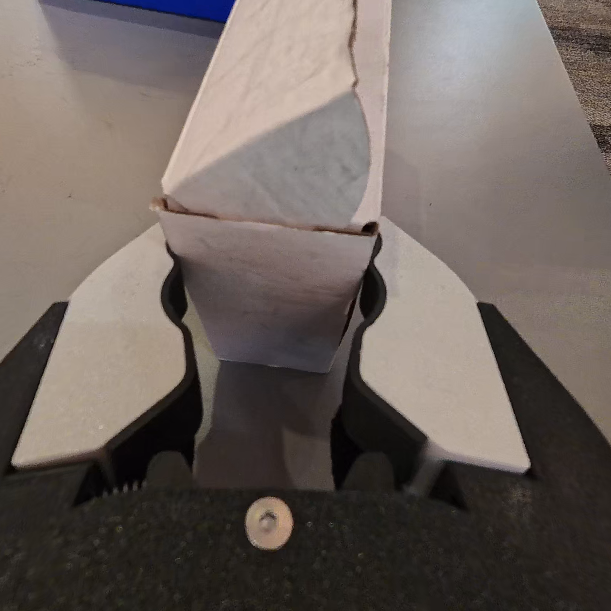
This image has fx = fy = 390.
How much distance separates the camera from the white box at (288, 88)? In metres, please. 0.071 metres
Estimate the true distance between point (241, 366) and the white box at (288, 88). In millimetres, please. 130 millimetres
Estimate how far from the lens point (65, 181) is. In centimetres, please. 21.7 centimetres
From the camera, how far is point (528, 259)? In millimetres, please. 211 millimetres
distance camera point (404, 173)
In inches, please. 9.2 inches
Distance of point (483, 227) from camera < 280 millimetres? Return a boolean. True
